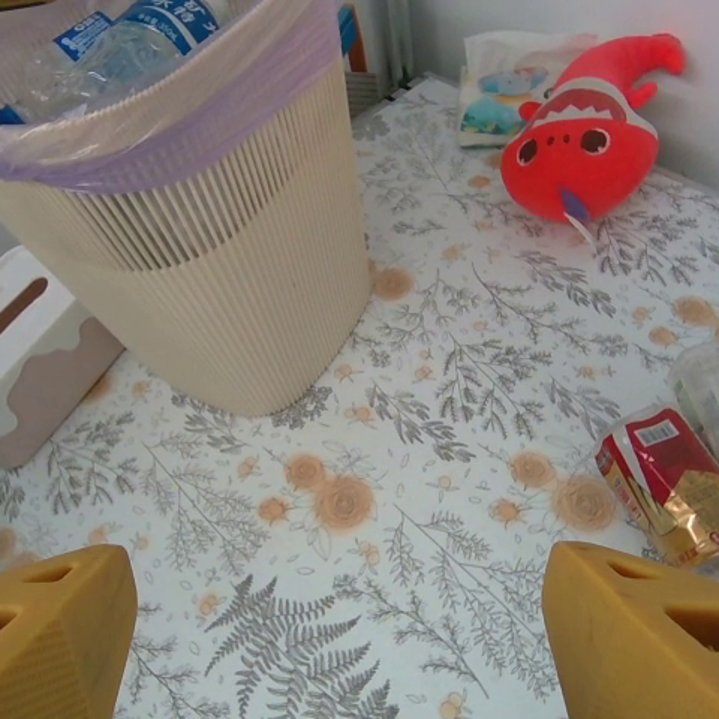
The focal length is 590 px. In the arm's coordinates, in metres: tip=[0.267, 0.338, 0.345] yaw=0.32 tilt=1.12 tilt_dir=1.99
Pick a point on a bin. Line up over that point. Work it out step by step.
Bin: pixel (192, 208)
Where the gripper would land: below the picture
Error right in the picture ≈ -0.096 m
Error up in the picture ≈ 0.228 m
Picture right, in the arm's axes = (cos(yaw), sin(yaw)) = (cos(0.32), sin(0.32)) = (0.949, 0.315)
Picture up, in the arm's axes = (-sin(yaw), cos(yaw)) = (-0.315, 0.949)
Move = error right × picture right + error up × picture up = -0.096 × (0.949, 0.315) + 0.228 × (-0.315, 0.949) = (-0.163, 0.186) m
Goal = tip + move = (0.267, 0.338) + (-0.163, 0.186) = (0.104, 0.524) m
Length of the move = √((-0.163)² + 0.186²) = 0.247 m
Lined up already (within 0.02 m)? 0.247 ≥ 0.02, so no
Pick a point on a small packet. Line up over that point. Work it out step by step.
Small packet: pixel (674, 490)
Where the gripper would land: below the picture
Error right in the picture ≈ 0.152 m
Error up in the picture ≈ 0.119 m
Picture right, in the arm's axes = (cos(yaw), sin(yaw)) = (cos(0.32), sin(0.32)) = (0.949, 0.315)
Picture up, in the arm's axes = (-sin(yaw), cos(yaw)) = (-0.315, 0.949)
Move = error right × picture right + error up × picture up = 0.152 × (0.949, 0.315) + 0.119 × (-0.315, 0.949) = (0.107, 0.161) m
Goal = tip + move = (0.267, 0.338) + (0.107, 0.161) = (0.374, 0.499) m
Length of the move = √(0.107² + 0.161²) = 0.193 m
Lined up already (within 0.02 m)? 0.193 ≥ 0.02, so no
